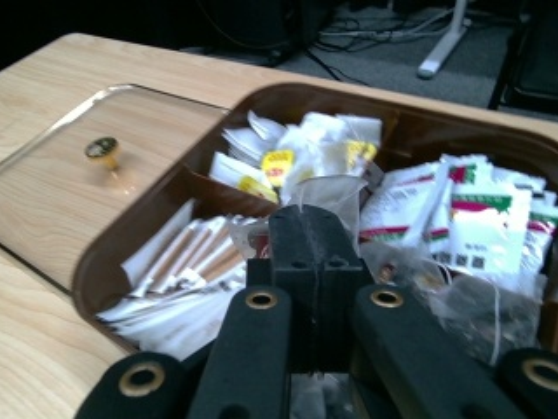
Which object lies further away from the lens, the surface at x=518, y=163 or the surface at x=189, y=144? surface at x=189, y=144
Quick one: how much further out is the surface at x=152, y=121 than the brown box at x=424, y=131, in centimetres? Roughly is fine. 13
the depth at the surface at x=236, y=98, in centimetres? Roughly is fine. 45
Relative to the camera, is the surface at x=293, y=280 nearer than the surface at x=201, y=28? Yep
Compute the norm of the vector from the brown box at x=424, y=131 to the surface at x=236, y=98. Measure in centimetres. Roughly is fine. 23
